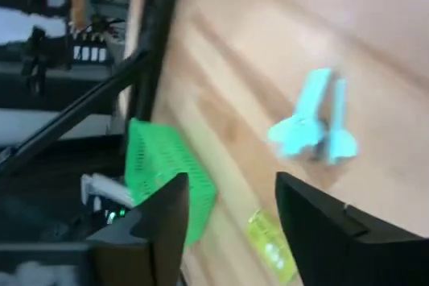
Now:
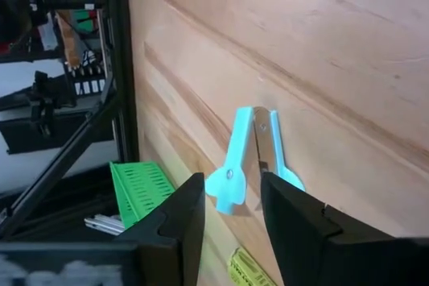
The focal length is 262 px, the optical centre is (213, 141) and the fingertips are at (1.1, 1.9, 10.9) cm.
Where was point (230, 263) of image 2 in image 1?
[253, 220]
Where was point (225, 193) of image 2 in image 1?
[295, 139]
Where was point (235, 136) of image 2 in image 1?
[309, 93]
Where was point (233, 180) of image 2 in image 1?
[304, 128]
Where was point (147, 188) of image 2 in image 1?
[164, 149]
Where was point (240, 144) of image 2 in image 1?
[313, 98]
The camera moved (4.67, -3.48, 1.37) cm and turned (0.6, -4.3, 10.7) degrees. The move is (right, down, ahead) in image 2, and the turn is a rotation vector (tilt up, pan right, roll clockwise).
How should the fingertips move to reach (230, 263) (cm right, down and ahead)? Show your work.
Match in image 1: (253, 220)
Lens distortion: small
With the camera's turn undone = (253, 220) rotated by (-0.6, 4.3, -10.7) degrees = (288, 213)
Disparity in x = 288 - 230 = 58 px
Pixels from centre = 288 - 213 = 75 px
Depth = (focal length * move right - pixels from centre * move ahead) / disparity = (262 * 4.67 - 75 * 1.37) / 58 = (1223.54 - 102.75) / 58 = 1120.79 / 58 = 19.3 cm
Right of the camera = (x - centre x) * depth / focal length = (230 - 213) * 19.3 / 262 = 1.3 cm
Down from the camera = (y - centre y) * depth / focal length = (263 - 141) * 19.3 / 262 = 9.0 cm
Offset = (right, down, depth) - fingertips = (1.3, 9.0, 19.3) - (1.1, 1.9, 10.9) = (0.2, 7.1, 8.4) cm
If I closed now, would that point be between the fingertips? no
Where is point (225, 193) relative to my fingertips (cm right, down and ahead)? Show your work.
Match in image 1: (295, 139)
Lens distortion: small
With the camera's turn undone = (295, 139) rotated by (-0.6, 4.3, -10.7) degrees = (315, 124)
Disparity in x = 315 - 225 = 90 px
Pixels from centre = 315 - 213 = 102 px
Depth = (focal length * move right - pixels from centre * move ahead) / disparity = (262 * 4.67 - 102 * 1.37) / 90 = (1223.54 - 139.74) / 90 = 1083.8 / 90 = 12.0 cm
Right of the camera = (x - centre x) * depth / focal length = (225 - 213) * 12.0 / 262 = 0.5 cm
Down from the camera = (y - centre y) * depth / focal length = (193 - 141) * 12.0 / 262 = 2.4 cm
Offset = (right, down, depth) - fingertips = (0.5, 2.4, 12.0) - (1.1, 1.9, 10.9) = (-0.6, 0.5, 1.1) cm
If I closed now, would that point be between the fingertips? maybe
